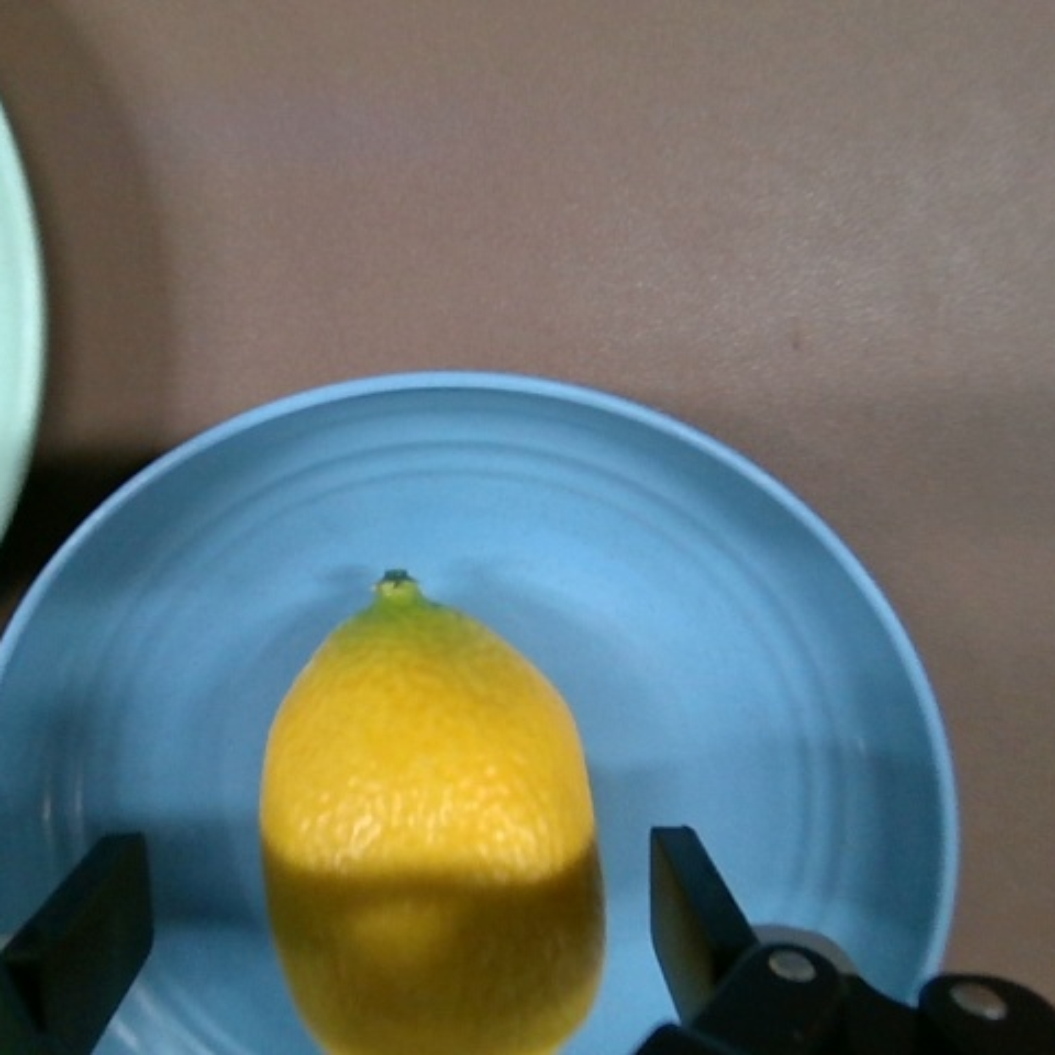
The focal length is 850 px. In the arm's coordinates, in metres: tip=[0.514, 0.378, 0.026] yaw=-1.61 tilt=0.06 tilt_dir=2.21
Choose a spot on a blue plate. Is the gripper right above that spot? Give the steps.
Blue plate: pixel (739, 660)
Where the gripper would land: (402, 840)
Gap right in the picture ≈ 0.068 m
Gap up in the picture ≈ 0.031 m
Picture right, in the arm's axes = (cos(yaw), sin(yaw)) = (cos(-1.61), sin(-1.61)) = (-0.039, -0.999)
Picture up, in the arm's axes = (-sin(yaw), cos(yaw)) = (0.999, -0.039)
Move = gap right × picture right + gap up × picture up = 0.068 × (-0.039, -0.999) + 0.031 × (0.999, -0.039) = (0.028, -0.069) m
Goal = tip + move = (0.514, 0.378) + (0.028, -0.069) = (0.542, 0.309) m
Length of the move = √(0.028² + (-0.069)²) = 0.074 m
Lined up (within 0.02 m)? 0.074 ≥ 0.02, so no
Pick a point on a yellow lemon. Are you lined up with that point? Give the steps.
Yellow lemon: pixel (427, 825)
Where the gripper would land: (402, 840)
Gap right in the picture ≈ 0.007 m
Gap up in the picture ≈ 0.021 m
Picture right, in the arm's axes = (cos(yaw), sin(yaw)) = (cos(-1.61), sin(-1.61)) = (-0.039, -0.999)
Picture up, in the arm's axes = (-sin(yaw), cos(yaw)) = (0.999, -0.039)
Move = gap right × picture right + gap up × picture up = 0.007 × (-0.039, -0.999) + 0.021 × (0.999, -0.039) = (0.021, -0.008) m
Goal = tip + move = (0.514, 0.378) + (0.021, -0.008) = (0.535, 0.370) m
Length of the move = √(0.021² + (-0.008)²) = 0.022 m
Lined up (within 0.02 m)? 0.022 ≥ 0.02, so no
